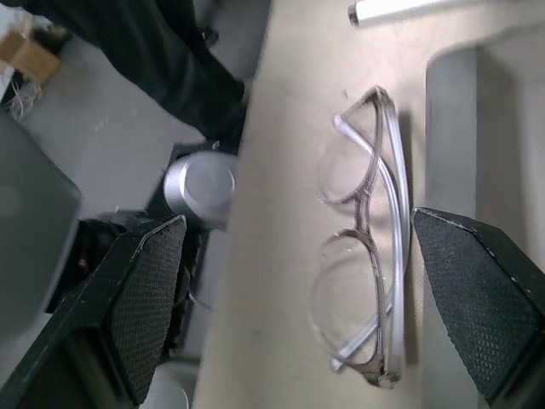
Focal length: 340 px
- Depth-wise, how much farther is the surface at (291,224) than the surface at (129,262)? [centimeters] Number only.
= 10.0
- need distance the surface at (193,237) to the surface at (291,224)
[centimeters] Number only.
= 24.8
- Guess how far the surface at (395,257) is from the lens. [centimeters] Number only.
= 12.8
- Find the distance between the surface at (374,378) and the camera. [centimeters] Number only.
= 11.3
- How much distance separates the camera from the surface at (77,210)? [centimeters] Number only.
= 25.0
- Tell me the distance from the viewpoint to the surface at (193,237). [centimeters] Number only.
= 39.3
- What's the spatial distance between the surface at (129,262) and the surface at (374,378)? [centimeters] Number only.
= 9.2
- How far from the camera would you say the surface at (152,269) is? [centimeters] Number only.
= 7.5
